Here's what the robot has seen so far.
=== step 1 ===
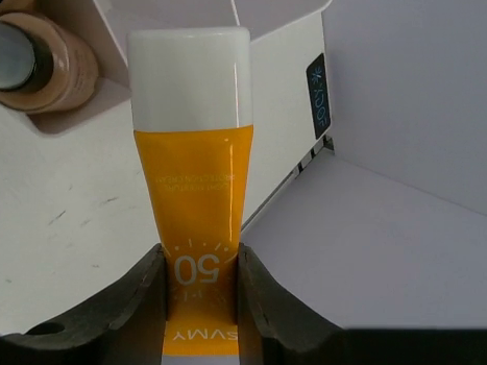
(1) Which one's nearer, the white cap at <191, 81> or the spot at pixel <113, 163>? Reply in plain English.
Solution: The nearer one is the white cap at <191, 81>.
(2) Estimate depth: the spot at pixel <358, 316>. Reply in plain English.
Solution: Roughly 17.6 inches.
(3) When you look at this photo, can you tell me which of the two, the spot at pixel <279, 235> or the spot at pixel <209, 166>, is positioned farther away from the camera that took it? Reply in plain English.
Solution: The spot at pixel <279, 235> is more distant.
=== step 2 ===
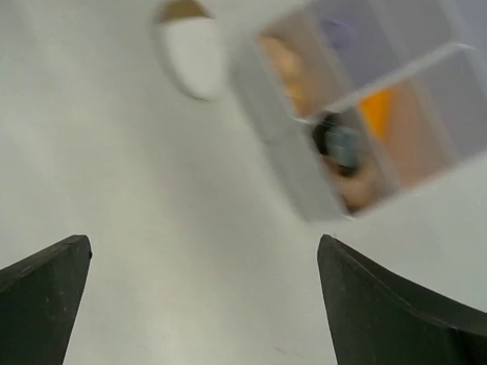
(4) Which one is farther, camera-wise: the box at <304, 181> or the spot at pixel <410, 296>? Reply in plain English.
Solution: The box at <304, 181> sits farther back.
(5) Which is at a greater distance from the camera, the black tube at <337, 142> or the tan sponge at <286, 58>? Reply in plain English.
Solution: The tan sponge is more distant.
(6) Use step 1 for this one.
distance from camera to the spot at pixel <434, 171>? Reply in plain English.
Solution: The depth is 19.5 inches.
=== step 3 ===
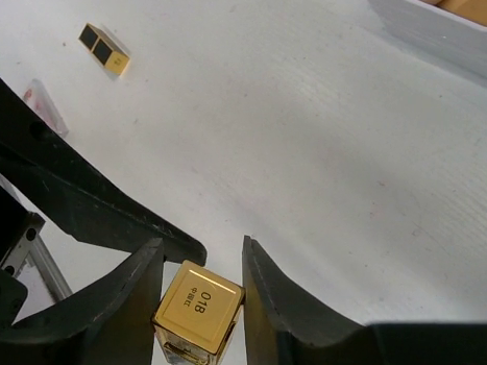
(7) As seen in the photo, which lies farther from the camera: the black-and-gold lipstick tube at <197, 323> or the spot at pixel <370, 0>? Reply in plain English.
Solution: Farther: the spot at pixel <370, 0>
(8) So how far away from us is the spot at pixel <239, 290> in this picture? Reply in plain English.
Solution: I'd estimate 5.0 inches.
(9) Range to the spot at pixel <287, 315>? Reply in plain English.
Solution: It's 3.1 inches away.
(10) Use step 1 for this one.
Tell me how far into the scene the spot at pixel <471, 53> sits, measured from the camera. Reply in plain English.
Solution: Roughly 14.5 inches from the viewpoint.
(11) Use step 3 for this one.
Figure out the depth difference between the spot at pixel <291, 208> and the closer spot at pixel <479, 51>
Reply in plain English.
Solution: By about 3.7 inches.
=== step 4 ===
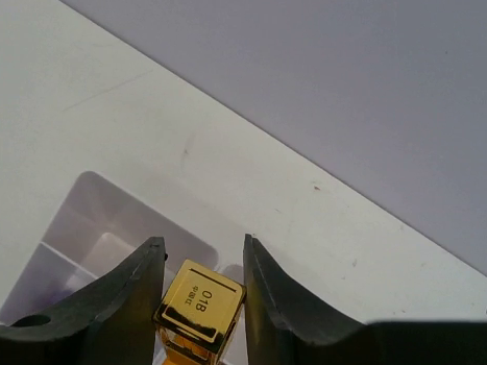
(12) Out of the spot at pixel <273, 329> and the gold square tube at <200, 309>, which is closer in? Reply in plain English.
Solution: It looks like the spot at pixel <273, 329> is nearer.
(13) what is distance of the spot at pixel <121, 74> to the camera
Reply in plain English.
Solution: It's 15.9 inches away.
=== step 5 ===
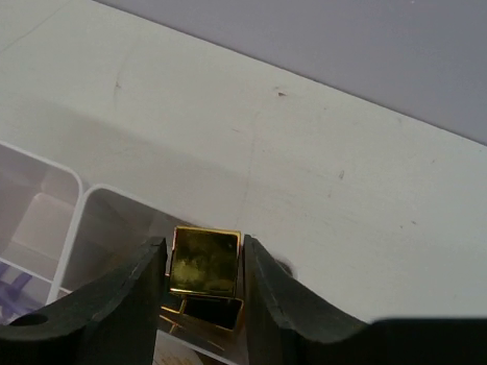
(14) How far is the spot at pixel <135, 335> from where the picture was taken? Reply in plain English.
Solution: Approximately 3.9 inches.
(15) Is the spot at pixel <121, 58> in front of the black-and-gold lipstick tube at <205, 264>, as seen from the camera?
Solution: no
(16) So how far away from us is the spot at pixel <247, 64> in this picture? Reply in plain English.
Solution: About 13.5 inches from the camera.
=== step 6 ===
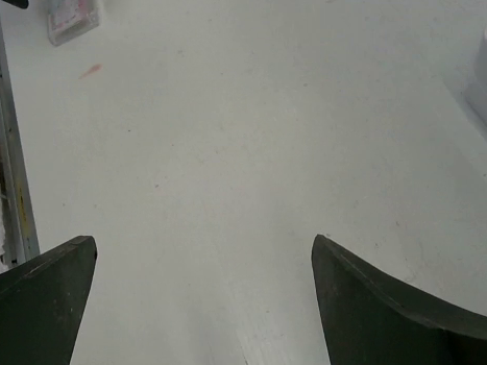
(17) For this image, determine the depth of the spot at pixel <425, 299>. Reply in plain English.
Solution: It's roughly 3.6 inches from the lens.
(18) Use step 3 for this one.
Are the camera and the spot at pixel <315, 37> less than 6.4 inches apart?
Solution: no
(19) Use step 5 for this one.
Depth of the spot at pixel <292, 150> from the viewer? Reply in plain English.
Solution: 12.7 inches, roughly.
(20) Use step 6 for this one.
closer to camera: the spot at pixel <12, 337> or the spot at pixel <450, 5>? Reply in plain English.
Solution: The spot at pixel <12, 337>, it seems.
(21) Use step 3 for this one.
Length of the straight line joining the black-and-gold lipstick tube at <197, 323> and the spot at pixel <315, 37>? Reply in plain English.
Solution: Straight line: 10.9 inches.
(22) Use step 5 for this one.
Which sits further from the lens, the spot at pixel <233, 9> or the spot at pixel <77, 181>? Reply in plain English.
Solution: The spot at pixel <233, 9> is further.
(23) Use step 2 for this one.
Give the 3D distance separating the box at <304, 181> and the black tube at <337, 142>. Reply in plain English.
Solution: That's roughly 3.1 inches.
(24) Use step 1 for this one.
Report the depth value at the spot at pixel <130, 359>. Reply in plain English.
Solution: It's about 3.3 inches away.
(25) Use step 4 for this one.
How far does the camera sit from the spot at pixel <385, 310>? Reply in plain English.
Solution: I'd estimate 15.1 inches.
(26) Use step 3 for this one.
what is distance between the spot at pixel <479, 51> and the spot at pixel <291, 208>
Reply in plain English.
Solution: Around 6.2 inches, point to point.
